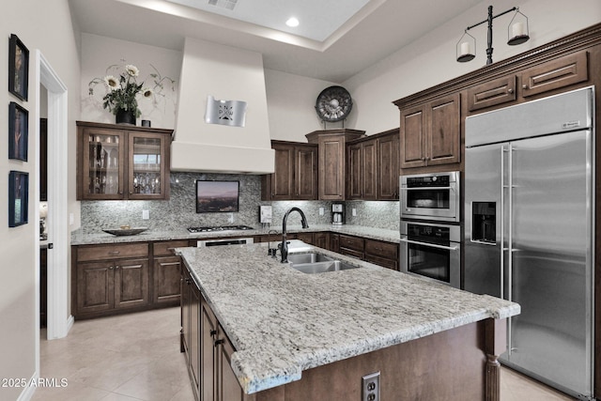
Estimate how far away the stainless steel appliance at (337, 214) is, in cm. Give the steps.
Opposite edges: (338, 202), (338, 225)
Actual size ≈ 40.6 cm
Apparent size = 225 - 202 = 23 px
Focal length ≈ 320 px
Distance = focal length · actual size / apparent size = 320 · 40.6 / 23 = 564.9 cm
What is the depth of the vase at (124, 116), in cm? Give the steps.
Opposite edges: (115, 117), (136, 118)
Actual size ≈ 26.3 cm
Apparent size = √((136 - 115)² + (118 - 117)²) = 21 px
Distance = focal length · actual size / apparent size = 320 · 26.3 / 21 = 400.8 cm
